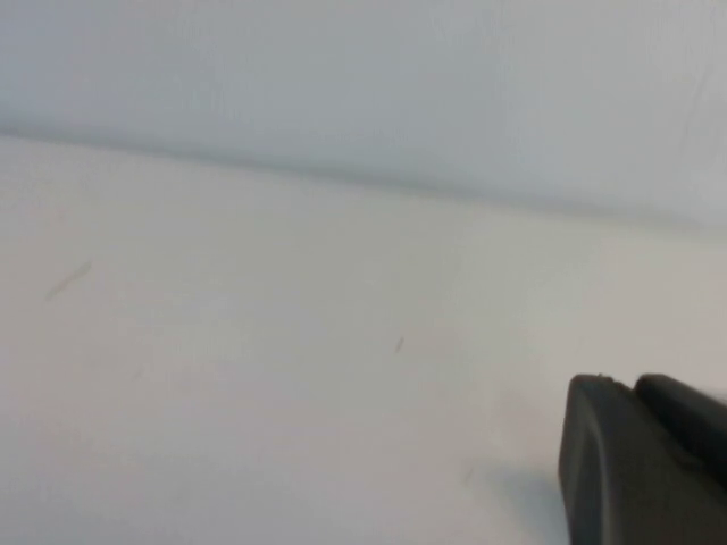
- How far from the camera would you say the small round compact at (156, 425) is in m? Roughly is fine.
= No small round compact in this image.
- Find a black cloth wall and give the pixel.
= Not visible.
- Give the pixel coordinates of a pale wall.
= (364, 80)
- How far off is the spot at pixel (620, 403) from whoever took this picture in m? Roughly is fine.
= 0.10
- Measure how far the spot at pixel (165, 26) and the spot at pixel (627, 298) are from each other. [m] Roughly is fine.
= 0.43
